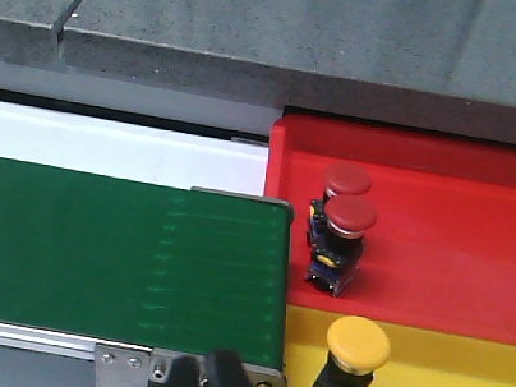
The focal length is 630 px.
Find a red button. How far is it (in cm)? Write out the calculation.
Position in the image: (348, 179)
Edge pixels: (325, 178), (369, 178)
Apparent span = 369 - 325 = 44 px
Real span: about 3.5 cm
Distance = focal length * real span / apparent span = 630 * 3.5 / 44 = 50.1 cm
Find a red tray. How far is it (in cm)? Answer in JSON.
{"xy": [492, 239], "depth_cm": 57.1}
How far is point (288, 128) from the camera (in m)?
0.62
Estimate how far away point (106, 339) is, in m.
0.37
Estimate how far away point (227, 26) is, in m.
0.63
